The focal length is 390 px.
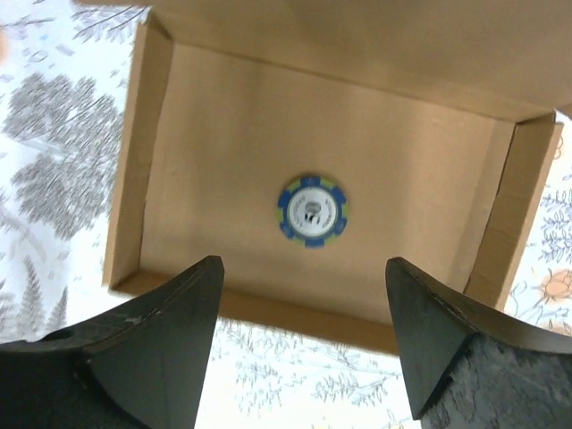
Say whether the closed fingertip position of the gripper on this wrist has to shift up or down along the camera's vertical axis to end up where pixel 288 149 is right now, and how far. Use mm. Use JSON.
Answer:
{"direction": "up", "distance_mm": 55}

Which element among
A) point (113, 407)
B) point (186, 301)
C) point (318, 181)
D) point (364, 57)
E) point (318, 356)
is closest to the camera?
point (113, 407)

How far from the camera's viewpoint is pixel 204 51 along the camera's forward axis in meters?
0.207

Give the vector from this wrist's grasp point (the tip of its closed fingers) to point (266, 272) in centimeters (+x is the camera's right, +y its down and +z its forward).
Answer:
(-1.8, 1.3, 7.6)

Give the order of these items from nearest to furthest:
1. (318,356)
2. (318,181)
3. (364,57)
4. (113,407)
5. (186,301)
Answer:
(113,407), (186,301), (364,57), (318,181), (318,356)

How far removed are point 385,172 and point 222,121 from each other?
0.308 feet

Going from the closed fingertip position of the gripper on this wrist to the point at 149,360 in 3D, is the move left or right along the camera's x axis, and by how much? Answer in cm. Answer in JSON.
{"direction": "left", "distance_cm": 3.7}

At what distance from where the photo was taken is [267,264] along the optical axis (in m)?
0.224

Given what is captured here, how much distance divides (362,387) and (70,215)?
0.663 ft

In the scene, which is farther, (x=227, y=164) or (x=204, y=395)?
(x=204, y=395)

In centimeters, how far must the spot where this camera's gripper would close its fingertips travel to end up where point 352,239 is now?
7.7

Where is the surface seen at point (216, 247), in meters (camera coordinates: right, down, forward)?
(-0.039, 0.019, 0.224)

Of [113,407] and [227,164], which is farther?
[227,164]

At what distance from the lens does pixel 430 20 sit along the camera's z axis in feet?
0.397

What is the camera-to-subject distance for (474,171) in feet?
0.688

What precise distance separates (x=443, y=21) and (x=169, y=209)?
0.541ft

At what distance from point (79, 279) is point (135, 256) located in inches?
1.66

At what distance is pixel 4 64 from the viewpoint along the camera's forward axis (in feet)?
0.708

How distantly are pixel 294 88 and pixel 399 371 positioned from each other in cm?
17.8

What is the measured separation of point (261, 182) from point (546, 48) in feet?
0.465

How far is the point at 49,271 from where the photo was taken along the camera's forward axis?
0.768 ft

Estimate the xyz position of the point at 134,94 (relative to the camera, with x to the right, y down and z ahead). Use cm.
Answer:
(-7.0, -5.6, 18.3)

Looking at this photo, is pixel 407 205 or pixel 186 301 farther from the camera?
pixel 407 205

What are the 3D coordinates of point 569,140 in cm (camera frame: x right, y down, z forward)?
(15.7, -4.1, 20.5)

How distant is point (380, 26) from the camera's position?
135 millimetres

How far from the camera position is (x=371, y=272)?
0.726ft

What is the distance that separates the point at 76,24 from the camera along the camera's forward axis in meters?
0.210
